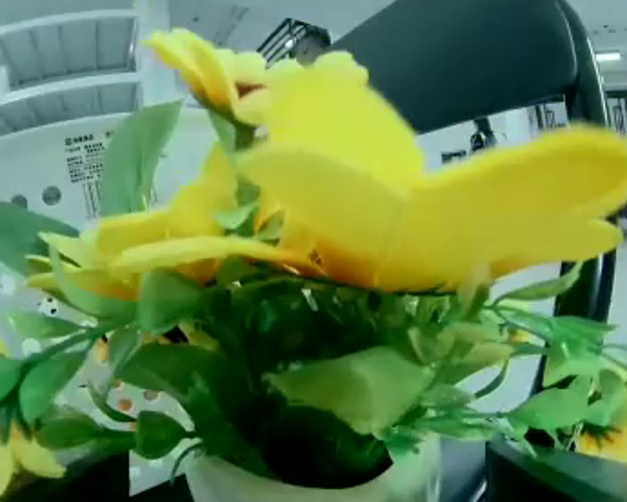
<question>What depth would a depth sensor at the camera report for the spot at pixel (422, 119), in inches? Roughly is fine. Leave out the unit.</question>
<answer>8</answer>
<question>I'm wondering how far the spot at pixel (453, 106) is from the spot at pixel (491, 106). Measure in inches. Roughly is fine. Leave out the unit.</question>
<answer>1</answer>
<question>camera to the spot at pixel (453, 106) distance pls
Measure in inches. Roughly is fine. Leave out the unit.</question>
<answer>7</answer>
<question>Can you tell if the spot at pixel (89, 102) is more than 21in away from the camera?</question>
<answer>yes</answer>
